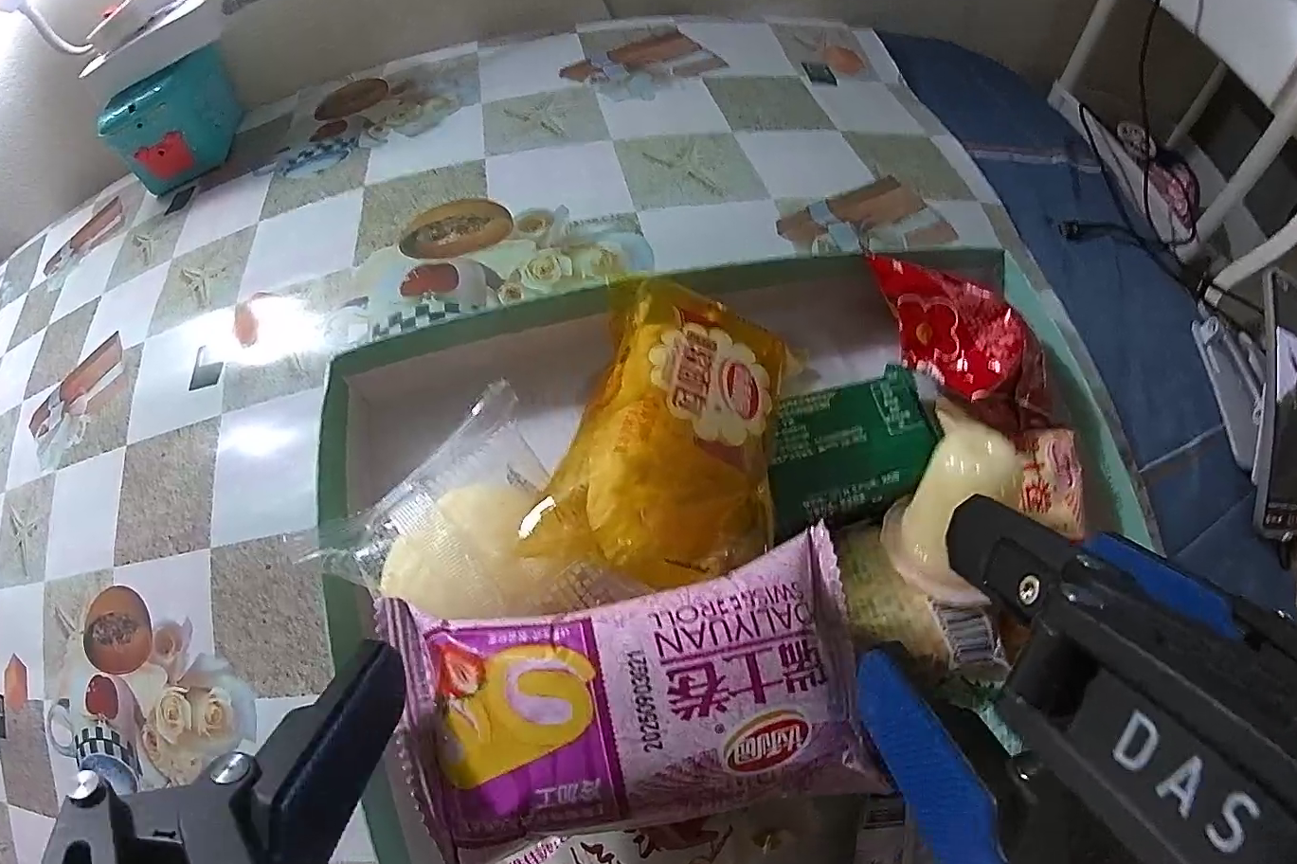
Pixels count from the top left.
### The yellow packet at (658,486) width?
Just about 5.2 cm.

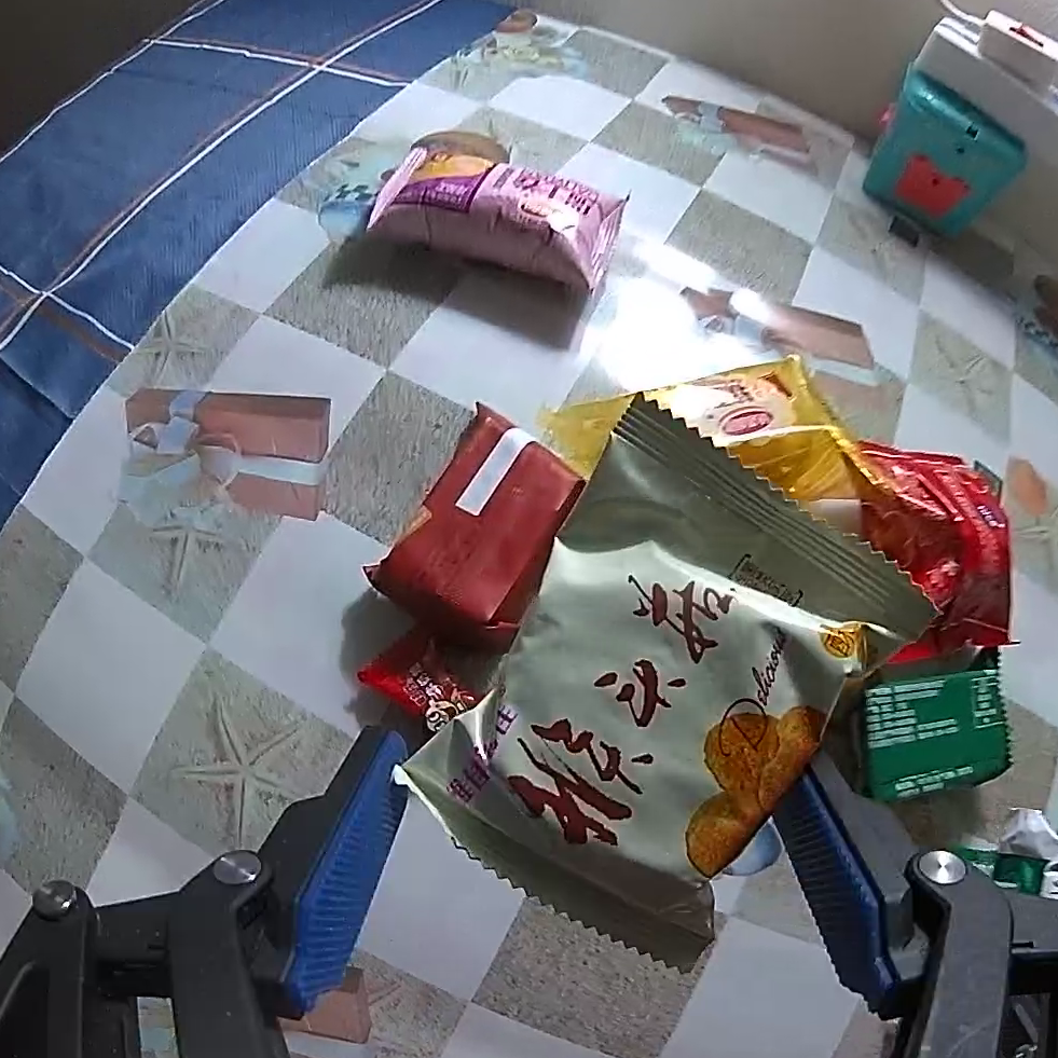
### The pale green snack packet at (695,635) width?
Just about 5.0 cm.

